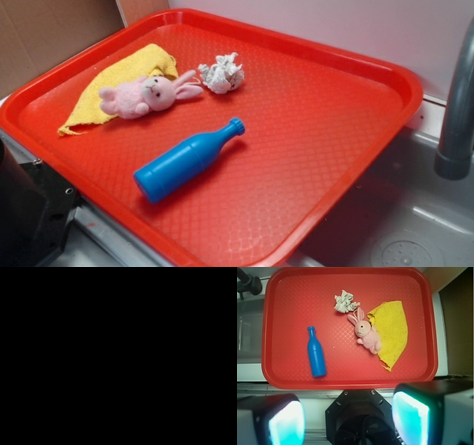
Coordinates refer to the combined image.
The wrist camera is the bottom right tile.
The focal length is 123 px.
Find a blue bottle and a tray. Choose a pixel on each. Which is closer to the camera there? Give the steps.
Blue bottle: at (316, 353), depth ≈ 25.8 cm
Tray: at (293, 300), depth ≈ 28.8 cm
Comparison: 25.8 < 28.8
Answer: blue bottle
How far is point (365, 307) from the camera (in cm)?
29.2
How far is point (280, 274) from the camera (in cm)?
27.8
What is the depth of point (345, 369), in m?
0.283
